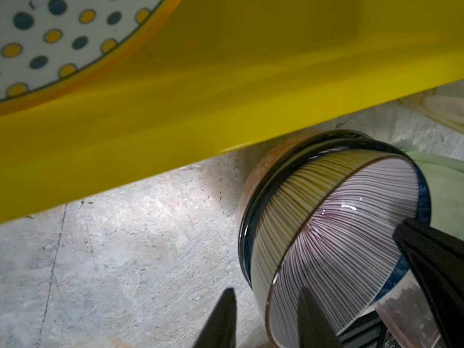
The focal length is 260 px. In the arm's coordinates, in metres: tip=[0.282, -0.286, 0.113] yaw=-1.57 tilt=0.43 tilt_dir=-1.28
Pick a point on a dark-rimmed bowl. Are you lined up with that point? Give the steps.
Dark-rimmed bowl: pixel (247, 210)
Spot straight below the gripper: (203, 179)
Error right in the picture: about 0.012 m
Error up in the picture: about 0.006 m (measured parallel to the ground, though from here the point appears below the landing spot)
Picture right, in the arm's axes = (cos(yaw), sin(yaw)) = (cos(-1.57), sin(-1.57)) = (0.001, -1.000)
Picture up, in the arm's axes = (-sin(yaw), cos(yaw)) = (1.000, 0.001)
Move = error right * picture right + error up * picture up = 0.012 * (0.001, -1.000) + 0.006 * (1.000, 0.001) = (0.006, -0.012) m
Target = tip + move = (0.282, -0.286) + (0.006, -0.012) = (0.288, -0.298) m
Distance to move = sqrt(0.006^2 + (-0.012)^2) = 0.013 m
Lined up (within 0.02 m)? 0.013 < 0.02, so yes
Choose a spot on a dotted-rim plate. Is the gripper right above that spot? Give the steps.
Dotted-rim plate: pixel (21, 1)
Spot straight below the gripper: (203, 179)
Error right in the picture: about -0.065 m
Error up in the picture: about 0.095 m
Picture right, in the arm's axes = (cos(yaw), sin(yaw)) = (cos(-1.57), sin(-1.57)) = (0.001, -1.000)
Picture up, in the arm's axes = (-sin(yaw), cos(yaw)) = (1.000, 0.001)
Move = error right * picture right + error up * picture up = -0.065 * (0.001, -1.000) + 0.095 * (1.000, 0.001) = (0.095, 0.065) m
Target = tip + move = (0.282, -0.286) + (0.095, 0.065) = (0.377, -0.221) m
Distance to move = sqrt(0.095^2 + 0.065^2) = 0.115 m
Lined up (within 0.02 m)? 0.115 >= 0.02, so no
